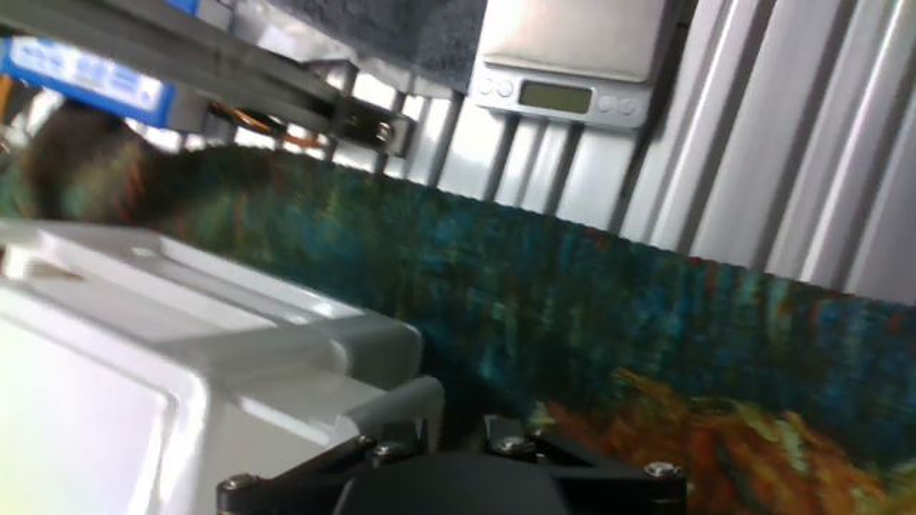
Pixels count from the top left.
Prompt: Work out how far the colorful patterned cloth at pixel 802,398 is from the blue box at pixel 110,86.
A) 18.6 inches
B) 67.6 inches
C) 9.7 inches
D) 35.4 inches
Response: A

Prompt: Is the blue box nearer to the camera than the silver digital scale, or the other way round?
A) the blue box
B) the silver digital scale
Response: B

